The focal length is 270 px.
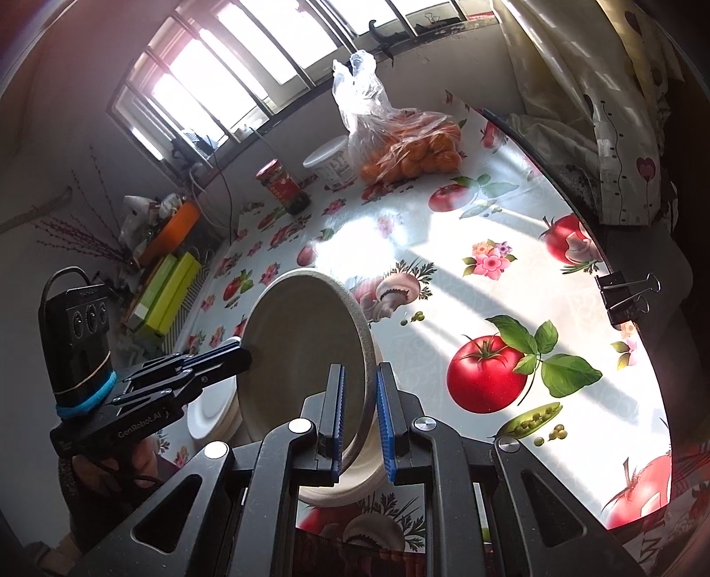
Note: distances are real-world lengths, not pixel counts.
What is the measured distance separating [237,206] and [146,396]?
822 mm

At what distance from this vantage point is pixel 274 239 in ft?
1.985

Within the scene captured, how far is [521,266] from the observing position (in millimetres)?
231

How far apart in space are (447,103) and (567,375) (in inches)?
24.52

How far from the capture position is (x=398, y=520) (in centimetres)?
15.9

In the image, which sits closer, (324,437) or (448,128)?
(324,437)

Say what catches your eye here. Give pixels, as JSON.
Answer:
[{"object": "plates", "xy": [211, 413]}, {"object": "binder clip", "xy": [626, 293]}]

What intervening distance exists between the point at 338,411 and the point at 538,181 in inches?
13.58

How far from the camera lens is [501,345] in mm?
203

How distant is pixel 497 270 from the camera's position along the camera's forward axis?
0.802 feet

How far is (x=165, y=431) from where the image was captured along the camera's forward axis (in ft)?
1.369

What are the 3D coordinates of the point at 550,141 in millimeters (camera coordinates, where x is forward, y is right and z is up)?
(392, 416, 337)

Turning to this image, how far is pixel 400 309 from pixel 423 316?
0.099 ft

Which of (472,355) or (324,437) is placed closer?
(324,437)

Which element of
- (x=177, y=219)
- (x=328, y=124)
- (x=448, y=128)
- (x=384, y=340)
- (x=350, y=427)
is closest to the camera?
(x=350, y=427)

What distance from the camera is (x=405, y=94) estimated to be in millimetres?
501

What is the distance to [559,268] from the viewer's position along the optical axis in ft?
0.669

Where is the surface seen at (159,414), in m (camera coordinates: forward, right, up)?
(0.119, -0.113, -0.066)
